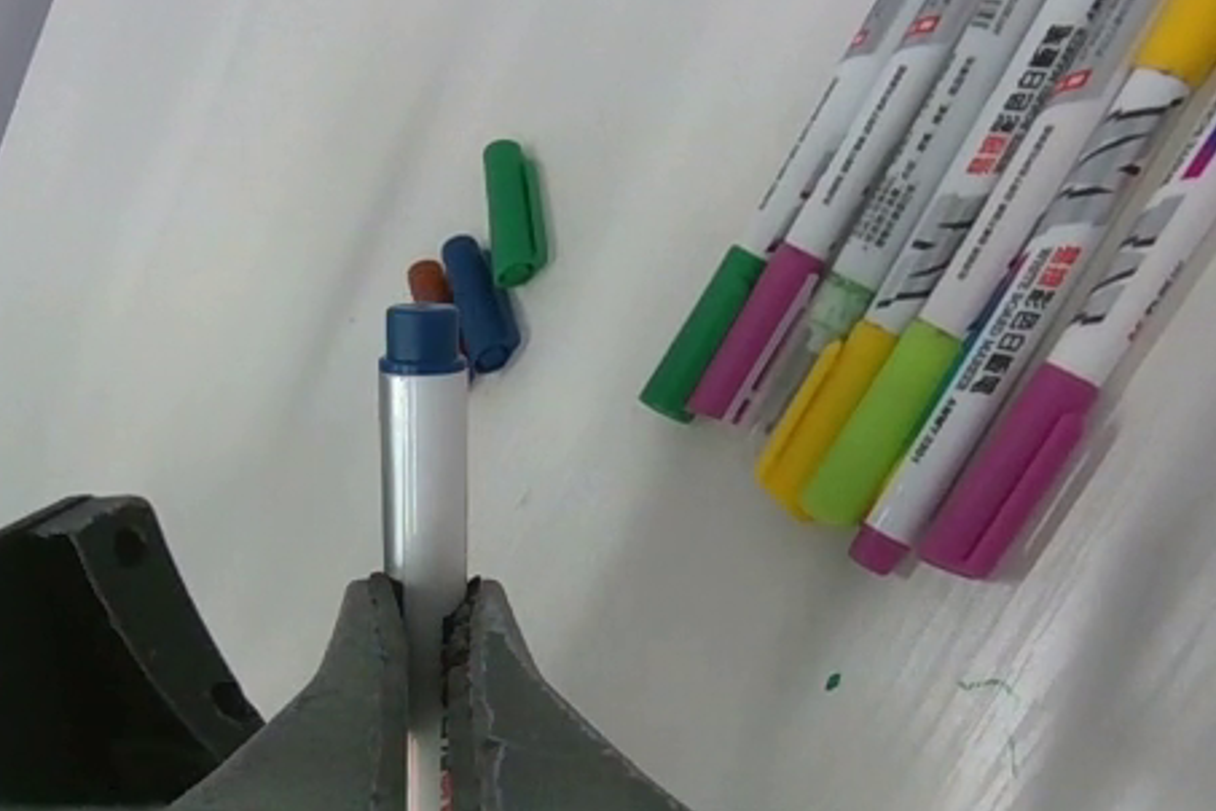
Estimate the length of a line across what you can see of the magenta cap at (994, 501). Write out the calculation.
True size ≈ 3.9 cm
Edge pixels: (947, 570), (1078, 380)
Apparent size = √((1078 - 947)² + (570 - 380)²) = 231 px
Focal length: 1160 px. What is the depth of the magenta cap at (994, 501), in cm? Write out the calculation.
Distance from the camera = focal length × true size / apparent size = 1160 × 3.9 / 231 = 19.6 cm
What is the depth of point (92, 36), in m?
0.579
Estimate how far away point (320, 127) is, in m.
0.407
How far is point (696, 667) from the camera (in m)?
0.255
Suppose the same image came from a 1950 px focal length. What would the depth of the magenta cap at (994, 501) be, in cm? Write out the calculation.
Distance from the camera = focal length × true size / apparent size = 1950 × 3.9 / 231 = 32.9 cm
